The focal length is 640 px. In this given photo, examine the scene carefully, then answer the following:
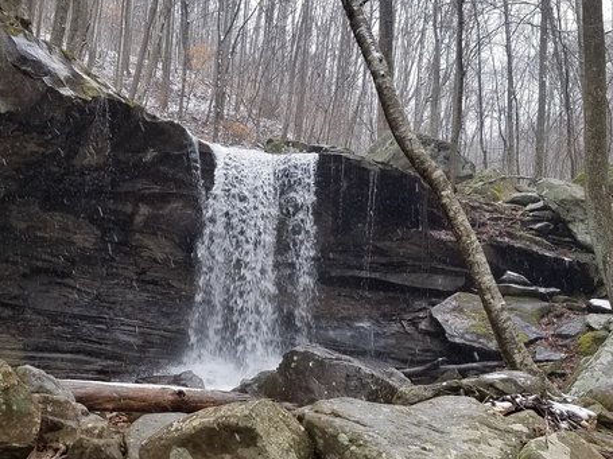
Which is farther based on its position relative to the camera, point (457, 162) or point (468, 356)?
point (457, 162)

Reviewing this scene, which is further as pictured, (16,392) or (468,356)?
(468,356)

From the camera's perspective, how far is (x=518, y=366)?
6.30 metres

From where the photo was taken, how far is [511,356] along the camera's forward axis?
6402 mm

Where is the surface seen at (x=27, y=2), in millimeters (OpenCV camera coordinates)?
(-5974, -4881, 13206)

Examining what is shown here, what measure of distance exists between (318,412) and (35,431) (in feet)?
5.40

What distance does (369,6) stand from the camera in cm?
2191

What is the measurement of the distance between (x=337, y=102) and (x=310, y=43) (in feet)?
12.9

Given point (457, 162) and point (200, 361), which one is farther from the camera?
point (457, 162)

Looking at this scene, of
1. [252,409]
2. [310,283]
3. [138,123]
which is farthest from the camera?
[310,283]

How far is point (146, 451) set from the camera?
10.9 feet

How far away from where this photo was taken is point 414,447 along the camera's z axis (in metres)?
3.34

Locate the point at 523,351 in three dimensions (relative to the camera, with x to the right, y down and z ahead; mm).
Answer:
(2049, 1183, 6341)

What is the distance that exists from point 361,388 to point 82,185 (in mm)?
6516

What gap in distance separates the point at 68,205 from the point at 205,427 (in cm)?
906

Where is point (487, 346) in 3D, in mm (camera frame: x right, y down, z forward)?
(3078, 2043, 11384)

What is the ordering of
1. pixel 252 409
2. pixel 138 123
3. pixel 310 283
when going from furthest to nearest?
pixel 310 283, pixel 138 123, pixel 252 409

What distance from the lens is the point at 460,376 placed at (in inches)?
415

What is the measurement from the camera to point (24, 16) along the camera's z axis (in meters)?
9.64

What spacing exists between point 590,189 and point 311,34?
70.3 ft

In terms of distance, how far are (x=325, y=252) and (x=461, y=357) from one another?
372cm

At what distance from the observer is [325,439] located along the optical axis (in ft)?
11.4

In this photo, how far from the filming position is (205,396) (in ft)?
20.9
